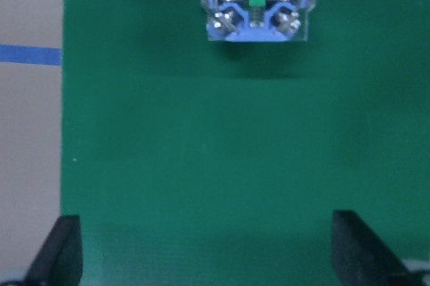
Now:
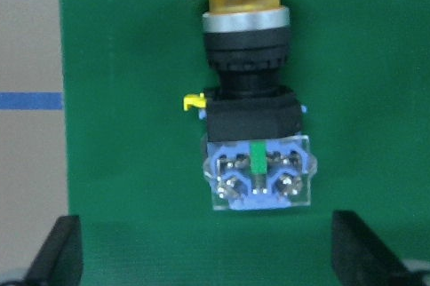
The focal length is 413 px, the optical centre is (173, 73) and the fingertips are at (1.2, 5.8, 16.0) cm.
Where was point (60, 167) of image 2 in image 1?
[57, 131]
